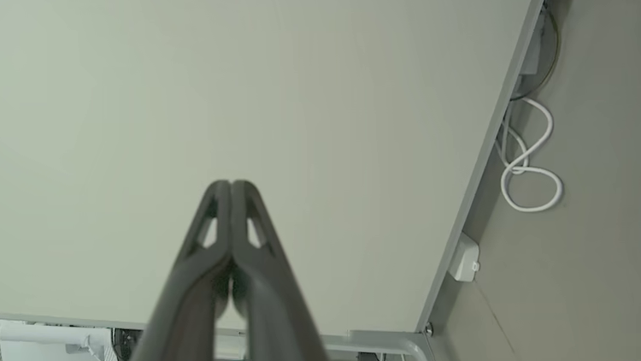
> How far into the scene is pixel <385, 168>, counting from the camera?
Roughly 846mm.
> Can you estimate how far pixel <38, 216> is from pixel <45, 327>?
Around 400mm, point to point.
> How far into the scene is pixel <38, 216>, counting from the camera?
786mm from the camera.
> Which is nearer to the camera, would you say: pixel <45, 327> or pixel <582, 298>?
Pixel <582, 298>, it seems.
> For this image, is pixel <164, 83> less than 400mm away from the camera? (Y/N)
N
